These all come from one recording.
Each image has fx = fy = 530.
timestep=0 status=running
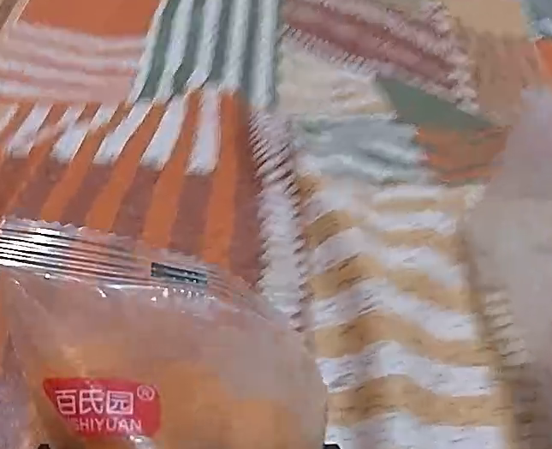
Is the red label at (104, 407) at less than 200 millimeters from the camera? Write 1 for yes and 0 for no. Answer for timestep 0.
1
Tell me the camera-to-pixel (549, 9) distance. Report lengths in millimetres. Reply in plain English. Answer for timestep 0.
Its depth is about 1533 millimeters.
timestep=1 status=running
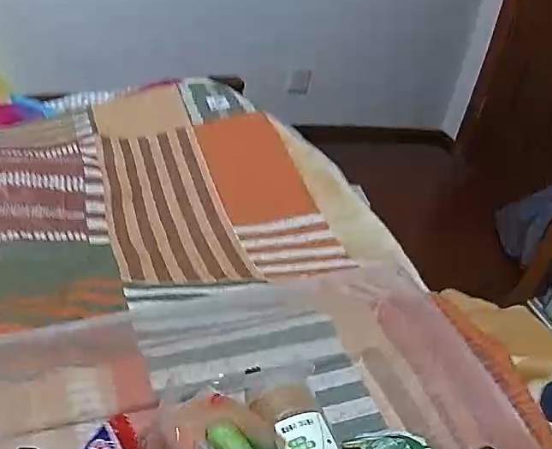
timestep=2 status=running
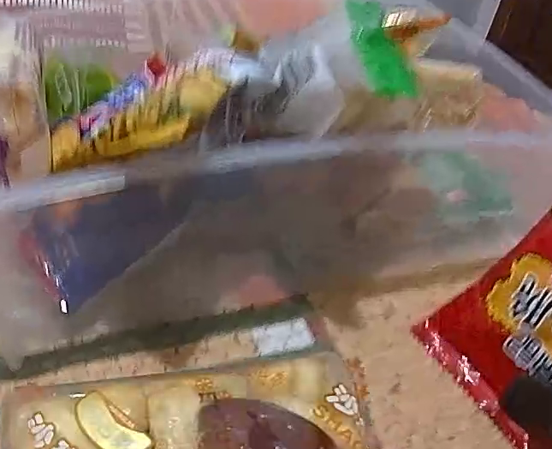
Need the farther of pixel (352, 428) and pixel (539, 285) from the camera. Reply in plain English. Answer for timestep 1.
It would be pixel (539, 285).
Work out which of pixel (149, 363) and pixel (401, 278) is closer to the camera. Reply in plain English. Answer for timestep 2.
Closer: pixel (149, 363)
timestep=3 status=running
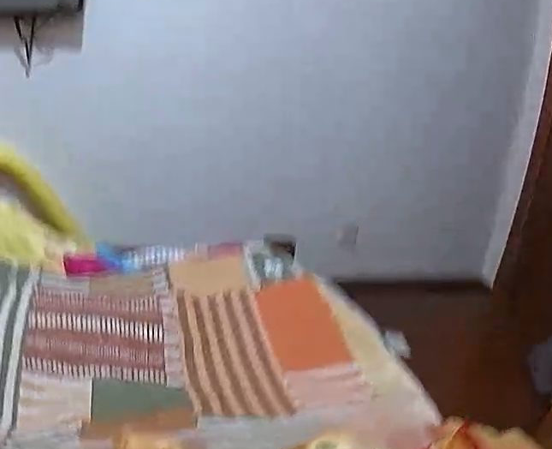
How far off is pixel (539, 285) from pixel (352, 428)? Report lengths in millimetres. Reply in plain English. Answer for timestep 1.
Roughly 1236 millimeters in a straight line.
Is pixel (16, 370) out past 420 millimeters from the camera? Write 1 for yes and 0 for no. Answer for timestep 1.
0
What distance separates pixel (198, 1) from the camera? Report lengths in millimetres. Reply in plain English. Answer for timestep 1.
I'd say 1518 millimeters.
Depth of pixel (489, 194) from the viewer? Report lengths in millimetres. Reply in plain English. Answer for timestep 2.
Its depth is about 204 millimeters.
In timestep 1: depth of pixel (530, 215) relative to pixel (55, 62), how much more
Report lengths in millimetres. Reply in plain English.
Around 236 millimeters, I think.
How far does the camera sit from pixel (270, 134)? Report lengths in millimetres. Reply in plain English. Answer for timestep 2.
It's about 163 millimeters away.
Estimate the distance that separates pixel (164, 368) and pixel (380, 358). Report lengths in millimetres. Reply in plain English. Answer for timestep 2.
About 77 millimeters, straight-line.
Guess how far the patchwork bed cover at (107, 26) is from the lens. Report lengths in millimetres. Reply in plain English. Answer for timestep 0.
About 410 millimeters from the camera.
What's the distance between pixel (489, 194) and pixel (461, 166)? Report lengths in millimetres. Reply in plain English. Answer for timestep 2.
31 millimeters
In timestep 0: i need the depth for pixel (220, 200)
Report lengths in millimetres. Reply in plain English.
229 millimeters from the camera.
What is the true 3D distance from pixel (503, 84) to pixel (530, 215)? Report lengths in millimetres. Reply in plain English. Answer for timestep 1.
697 millimeters or so.
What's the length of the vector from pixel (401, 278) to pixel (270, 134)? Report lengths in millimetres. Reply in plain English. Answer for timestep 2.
Estimated: 91 millimeters.
